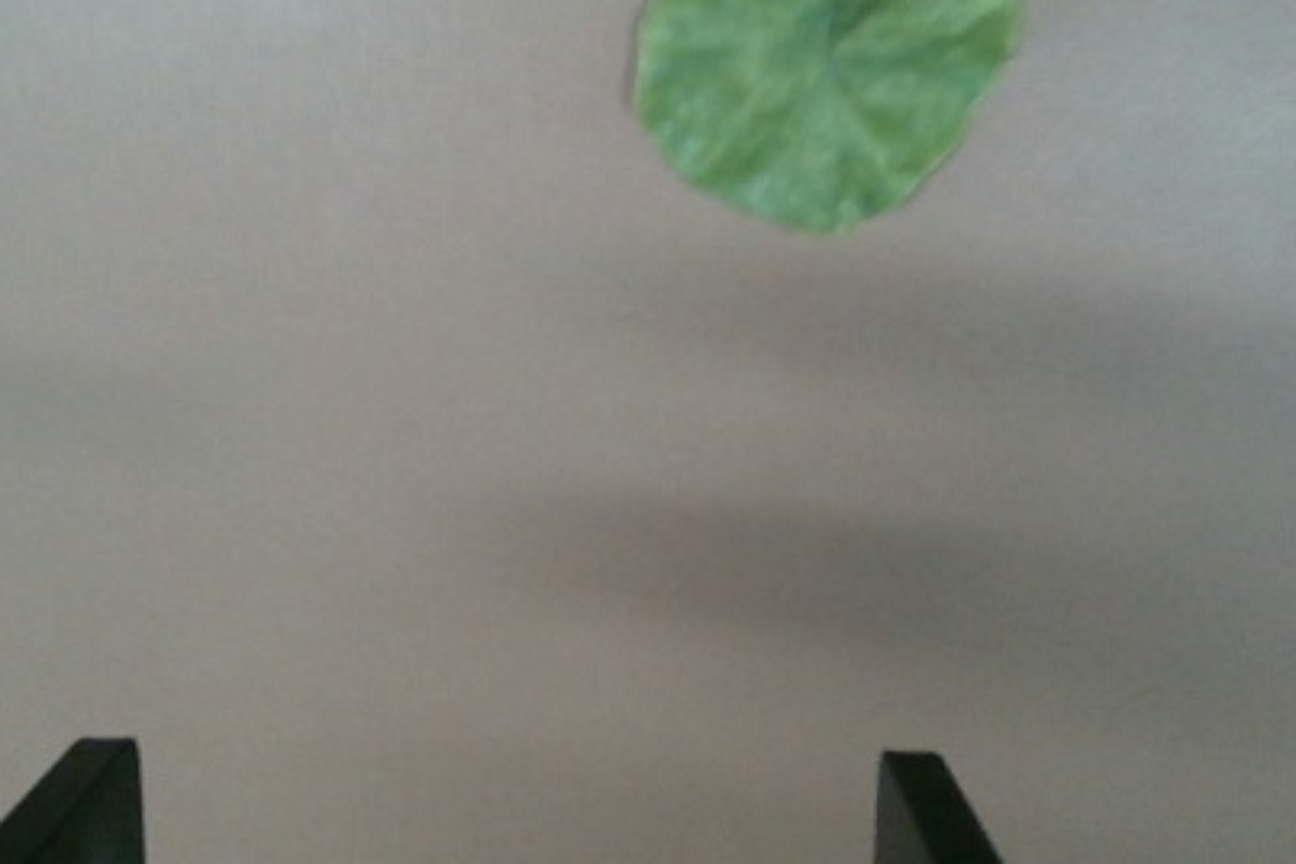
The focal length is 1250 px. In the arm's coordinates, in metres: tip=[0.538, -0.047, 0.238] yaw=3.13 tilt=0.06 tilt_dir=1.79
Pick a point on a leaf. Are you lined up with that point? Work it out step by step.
Leaf: at (820, 37)
Spot straight below the gripper: (547, 418)
Offset right in the image ≈ 0.086 m
Offset up in the image ≈ 0.119 m
Image right, in the arm's axes = (cos(yaw), sin(yaw)) = (cos(3.13), sin(3.13)) = (-1.000, 0.012)
Image up, in the arm's axes = (-sin(yaw), cos(yaw)) = (-0.012, -1.000)
Move = offset right × image right + offset up × image up = 0.086 × (-1.000, 0.012) + 0.119 × (-0.012, -1.000) = (-0.087, -0.118) m
Target = tip + move = (0.538, -0.047) + (-0.087, -0.118) = (0.451, -0.165) m
Distance to move = √((-0.087)² + (-0.118)²) = 0.147 m
Lined up (within 0.02 m)? 0.147 ≥ 0.02, so no
